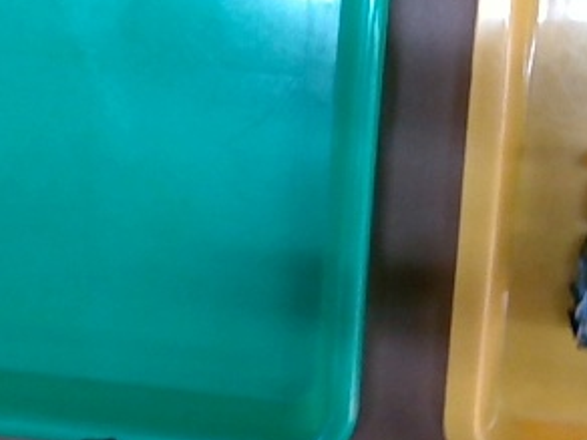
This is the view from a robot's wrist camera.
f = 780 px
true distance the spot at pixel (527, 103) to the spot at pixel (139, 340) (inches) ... 8.0
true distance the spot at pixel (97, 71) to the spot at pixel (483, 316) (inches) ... 7.6
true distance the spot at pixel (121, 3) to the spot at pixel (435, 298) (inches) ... 7.2
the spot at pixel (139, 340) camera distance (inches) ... 14.6
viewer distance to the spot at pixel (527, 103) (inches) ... 12.2
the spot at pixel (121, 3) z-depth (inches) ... 13.2
